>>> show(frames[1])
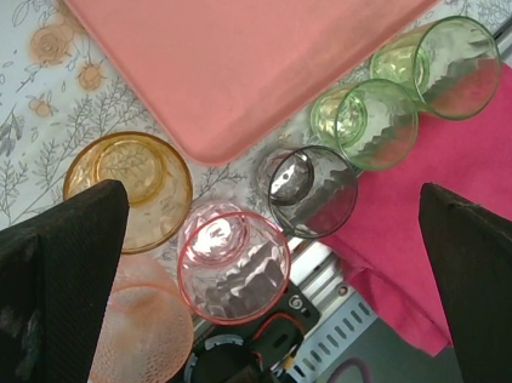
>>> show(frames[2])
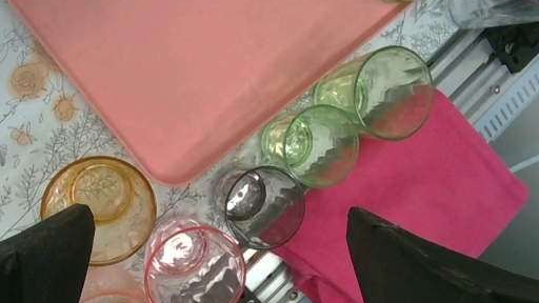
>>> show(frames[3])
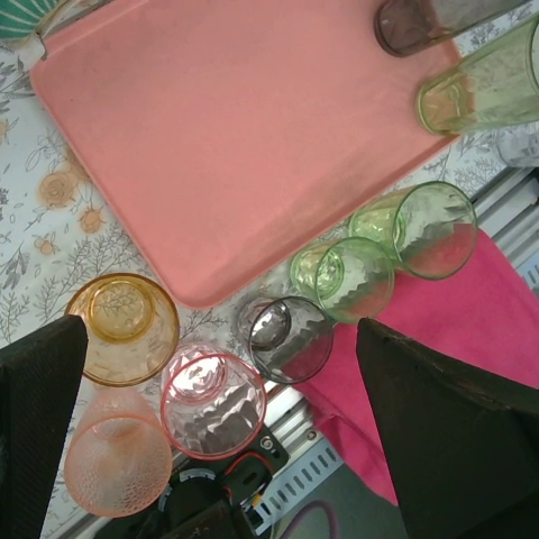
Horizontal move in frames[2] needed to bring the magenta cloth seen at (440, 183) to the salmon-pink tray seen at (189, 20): left.
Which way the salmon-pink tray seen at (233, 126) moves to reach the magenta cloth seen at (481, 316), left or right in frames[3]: right.
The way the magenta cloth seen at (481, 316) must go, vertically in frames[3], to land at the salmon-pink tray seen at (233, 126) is up.
